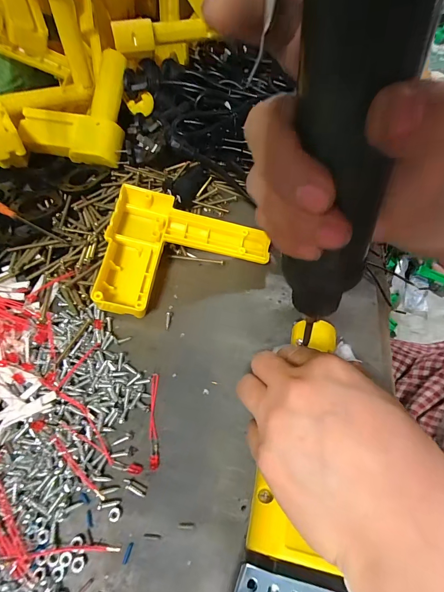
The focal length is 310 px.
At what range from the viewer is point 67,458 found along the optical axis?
0.650ft

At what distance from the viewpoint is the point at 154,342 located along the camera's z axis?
0.828 feet

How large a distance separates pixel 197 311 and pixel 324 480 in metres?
0.17

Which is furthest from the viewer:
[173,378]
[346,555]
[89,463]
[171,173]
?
[171,173]

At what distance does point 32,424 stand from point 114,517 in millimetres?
83

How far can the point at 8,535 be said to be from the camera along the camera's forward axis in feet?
0.58

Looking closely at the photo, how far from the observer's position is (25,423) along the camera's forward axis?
0.21 m

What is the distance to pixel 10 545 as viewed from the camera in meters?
0.17

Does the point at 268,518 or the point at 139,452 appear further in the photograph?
the point at 139,452

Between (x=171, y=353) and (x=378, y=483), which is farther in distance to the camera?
(x=171, y=353)

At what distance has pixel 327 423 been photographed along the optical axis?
137 mm

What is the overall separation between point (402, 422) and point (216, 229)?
0.21 m

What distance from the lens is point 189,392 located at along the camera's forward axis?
9.02 inches

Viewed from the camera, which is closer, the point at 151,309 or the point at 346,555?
the point at 346,555

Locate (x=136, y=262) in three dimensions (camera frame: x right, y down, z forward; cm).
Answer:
(-7.8, -3.1, 28.1)

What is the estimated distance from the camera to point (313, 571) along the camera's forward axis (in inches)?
5.27

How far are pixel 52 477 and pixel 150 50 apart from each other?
1.537ft

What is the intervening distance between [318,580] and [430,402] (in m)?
0.23

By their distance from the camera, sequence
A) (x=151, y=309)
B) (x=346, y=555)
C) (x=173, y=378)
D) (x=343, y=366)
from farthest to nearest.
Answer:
(x=151, y=309)
(x=173, y=378)
(x=343, y=366)
(x=346, y=555)

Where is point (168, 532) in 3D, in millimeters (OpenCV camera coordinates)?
(-32, 142, 183)

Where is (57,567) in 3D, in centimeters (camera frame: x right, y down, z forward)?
(-9.3, 15.4, 17.3)

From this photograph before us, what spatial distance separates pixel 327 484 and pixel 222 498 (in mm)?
95

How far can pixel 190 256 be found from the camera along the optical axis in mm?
302
